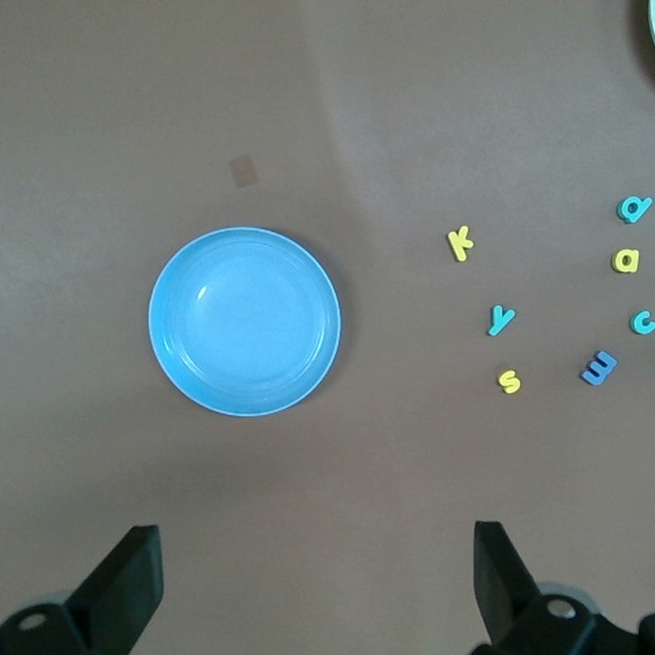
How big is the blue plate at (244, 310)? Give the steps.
True size ≈ 19.7 cm
Opposite edges: (149, 322), (340, 322)
Size in the image = 340 − 149 = 191 px
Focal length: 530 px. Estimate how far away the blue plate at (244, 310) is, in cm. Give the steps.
Distance = focal length × true size ÷ size in the image = 530 × 19.7 ÷ 191 = 54.7 cm
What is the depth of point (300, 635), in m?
0.63
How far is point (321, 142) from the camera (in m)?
0.55
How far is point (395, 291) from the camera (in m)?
0.57
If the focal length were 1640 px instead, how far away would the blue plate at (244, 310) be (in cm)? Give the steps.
Distance = focal length × true size ÷ size in the image = 1640 × 19.7 ÷ 191 = 169.2 cm
